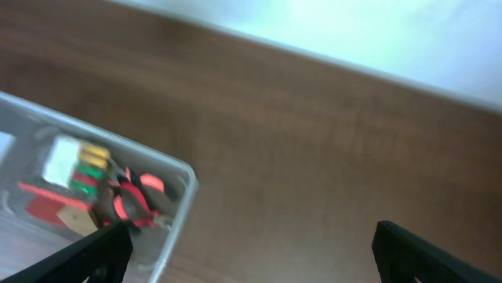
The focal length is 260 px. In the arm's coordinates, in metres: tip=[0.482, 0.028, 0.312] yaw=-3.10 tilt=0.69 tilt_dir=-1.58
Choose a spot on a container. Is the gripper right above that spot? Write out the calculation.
Container: at (159, 237)
Going straight down, the gripper lands at: (241, 214)
Gap right in the image ≈ -0.124 m
Gap up in the image ≈ -0.033 m
Image right, in the arm's axes = (cos(yaw), sin(yaw)) = (cos(-3.10), sin(-3.10)) = (-0.999, -0.042)
Image up, in the arm's axes = (-sin(yaw), cos(yaw)) = (0.042, -0.999)
Move = gap right × image right + gap up × image up = -0.124 × (-0.999, -0.042) + (-0.033) × (0.042, -0.999) = (0.122, 0.038) m
Goal = tip + move = (0.482, 0.028) + (0.122, 0.038) = (0.604, 0.066) m
Distance to move = √(0.122² + 0.038²) = 0.128 m
Lined up (within 0.02 m)? 0.128 ≥ 0.02, so no
